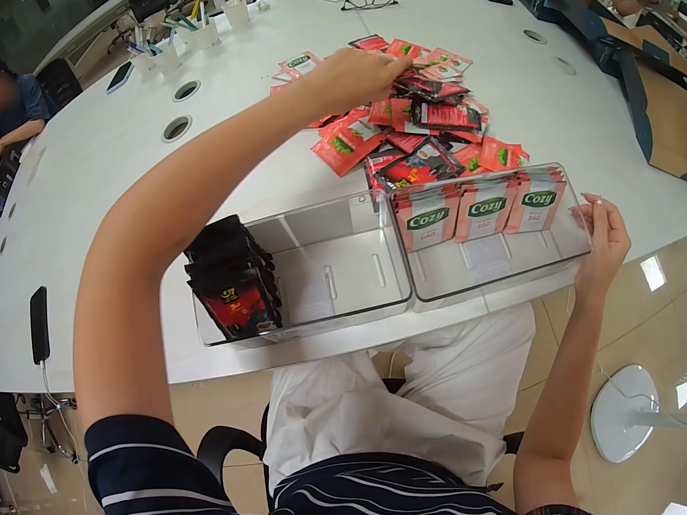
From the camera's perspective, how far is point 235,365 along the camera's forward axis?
1.111 feet

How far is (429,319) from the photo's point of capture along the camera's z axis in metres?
0.32

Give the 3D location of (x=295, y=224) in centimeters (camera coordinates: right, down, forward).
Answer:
(-5.6, -3.8, 36.1)

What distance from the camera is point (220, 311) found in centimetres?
28.1

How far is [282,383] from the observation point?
0.53 metres

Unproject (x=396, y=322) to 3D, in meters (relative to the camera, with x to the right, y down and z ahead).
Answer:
(0.056, 0.069, 0.325)

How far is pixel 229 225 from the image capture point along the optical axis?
276 millimetres

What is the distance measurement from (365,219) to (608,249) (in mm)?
287

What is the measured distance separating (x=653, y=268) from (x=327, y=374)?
5.220 ft

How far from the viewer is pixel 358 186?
1.269 feet

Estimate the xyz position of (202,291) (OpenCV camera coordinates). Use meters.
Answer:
(-0.133, 0.031, 0.272)

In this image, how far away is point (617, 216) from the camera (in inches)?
10.23

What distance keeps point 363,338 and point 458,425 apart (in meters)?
0.24

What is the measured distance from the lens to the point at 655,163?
0.34 meters

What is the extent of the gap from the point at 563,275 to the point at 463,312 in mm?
141

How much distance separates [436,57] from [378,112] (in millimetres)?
209

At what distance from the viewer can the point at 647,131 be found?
1.068ft
